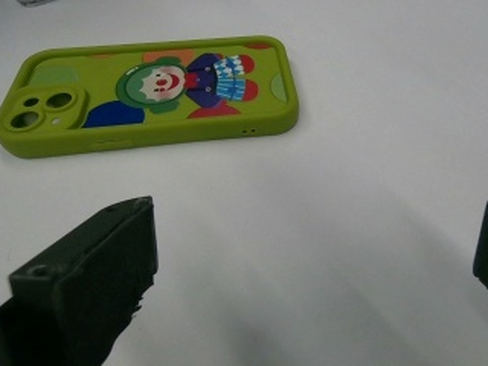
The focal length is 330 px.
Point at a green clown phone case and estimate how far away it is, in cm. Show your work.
Location: (102, 98)
Edges: (0, 108), (291, 79)
Span in the image = sqrt((291 - 0)^2 + (108 - 79)^2) = 292 px
Physical span: about 14.9 cm
Distance = focal length * physical span / span in the image = 330 * 14.9 / 292 = 16.8 cm
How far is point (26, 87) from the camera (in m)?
0.175
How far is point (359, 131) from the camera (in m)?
0.179
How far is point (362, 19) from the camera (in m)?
0.250
